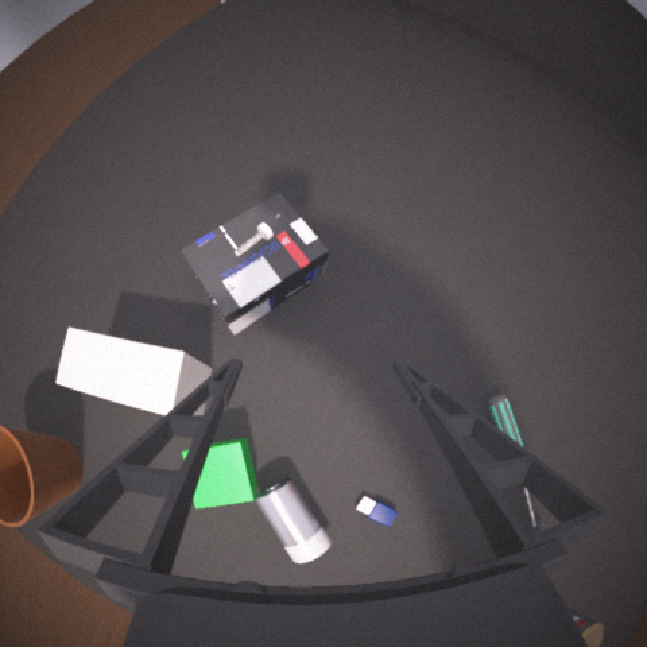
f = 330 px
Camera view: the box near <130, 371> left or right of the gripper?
left
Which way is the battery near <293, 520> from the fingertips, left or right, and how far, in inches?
0.6in to the left
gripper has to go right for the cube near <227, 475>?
no
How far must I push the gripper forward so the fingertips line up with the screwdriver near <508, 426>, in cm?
6.2cm
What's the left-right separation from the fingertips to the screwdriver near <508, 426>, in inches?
6.8in to the right
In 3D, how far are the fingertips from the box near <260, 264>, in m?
0.105m
